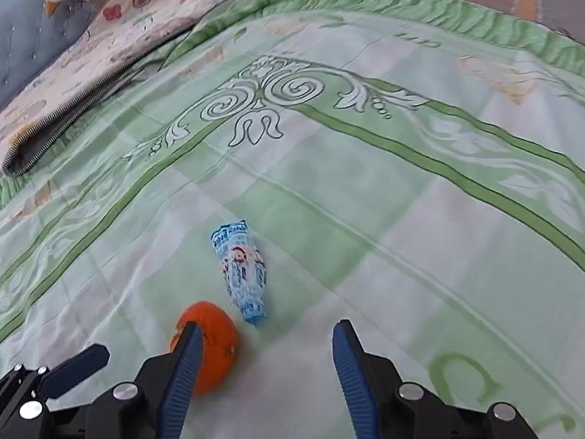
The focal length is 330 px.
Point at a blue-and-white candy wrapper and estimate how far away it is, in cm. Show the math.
Location: (244, 269)
Edge pixels: (225, 278), (264, 266)
Apparent span = √((264 - 225)² + (278 - 266)²) = 41 px
True span ≈ 2.8 cm
Depth = focal length · true span / apparent span = 330 · 2.8 / 41 = 22.5 cm
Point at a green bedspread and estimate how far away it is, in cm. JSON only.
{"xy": [442, 175], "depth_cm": 23.1}
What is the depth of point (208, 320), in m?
0.190
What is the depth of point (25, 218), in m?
0.395
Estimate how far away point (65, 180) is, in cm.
41.0
